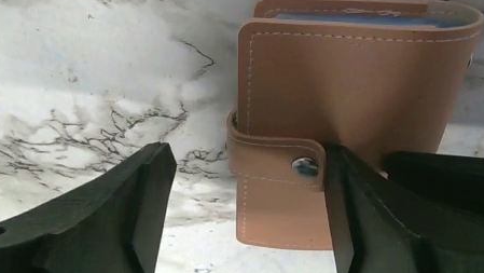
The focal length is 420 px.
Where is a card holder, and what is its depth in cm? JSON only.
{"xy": [372, 89], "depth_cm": 13.2}
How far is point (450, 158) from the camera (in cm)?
13.5
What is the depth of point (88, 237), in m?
0.084
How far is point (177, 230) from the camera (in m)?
0.215
